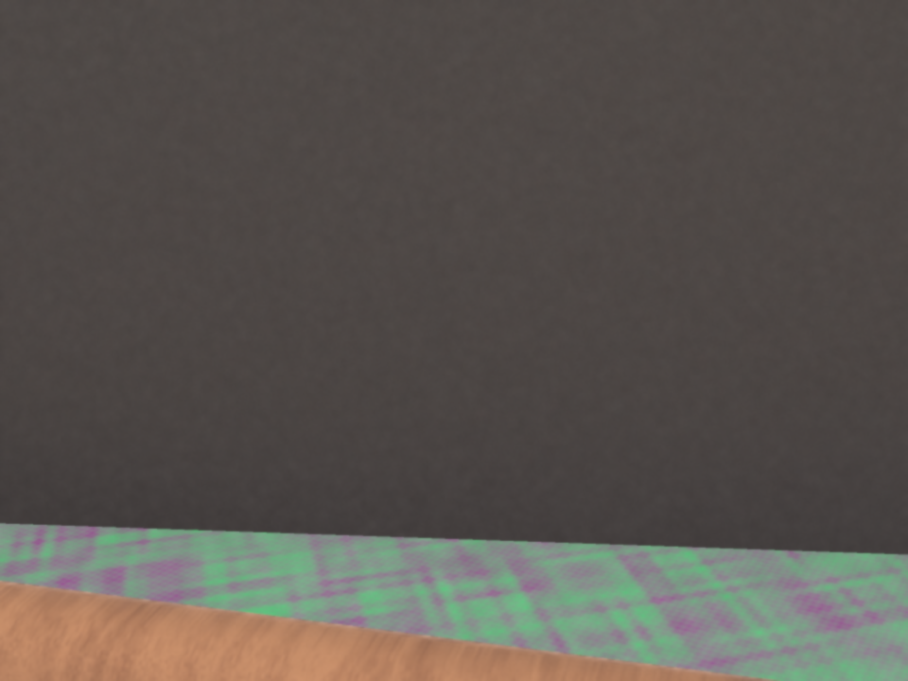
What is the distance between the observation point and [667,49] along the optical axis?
234mm

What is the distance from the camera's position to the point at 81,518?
28.5cm

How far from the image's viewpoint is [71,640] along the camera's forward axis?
0.633 ft

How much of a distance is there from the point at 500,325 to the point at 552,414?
2.3 cm

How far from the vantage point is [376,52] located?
0.24 metres

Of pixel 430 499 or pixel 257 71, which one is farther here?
pixel 430 499

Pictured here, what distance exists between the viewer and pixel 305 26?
0.794 ft

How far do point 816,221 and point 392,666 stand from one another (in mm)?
126

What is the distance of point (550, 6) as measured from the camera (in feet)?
0.77

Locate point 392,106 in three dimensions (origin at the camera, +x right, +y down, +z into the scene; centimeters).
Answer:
(-1.3, -4.9, 24.5)

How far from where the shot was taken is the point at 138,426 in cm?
27.5

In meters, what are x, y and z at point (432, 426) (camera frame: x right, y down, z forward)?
(-0.005, 0.019, 0.265)

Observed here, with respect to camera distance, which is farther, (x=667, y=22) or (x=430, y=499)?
(x=430, y=499)

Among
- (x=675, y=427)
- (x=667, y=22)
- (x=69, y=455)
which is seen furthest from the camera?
(x=69, y=455)

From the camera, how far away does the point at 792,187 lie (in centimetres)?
23.9

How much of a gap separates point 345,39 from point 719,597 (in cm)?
13.9

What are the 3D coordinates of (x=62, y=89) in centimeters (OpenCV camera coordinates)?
(-8.4, -5.4, 25.3)

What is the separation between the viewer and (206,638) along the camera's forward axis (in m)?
0.19

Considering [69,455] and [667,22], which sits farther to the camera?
[69,455]

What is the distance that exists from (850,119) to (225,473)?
6.20 inches

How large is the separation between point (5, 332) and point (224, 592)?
0.264 ft

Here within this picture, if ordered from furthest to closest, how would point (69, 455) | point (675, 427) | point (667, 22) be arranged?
point (69, 455)
point (675, 427)
point (667, 22)

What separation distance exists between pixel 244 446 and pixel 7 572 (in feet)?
0.19
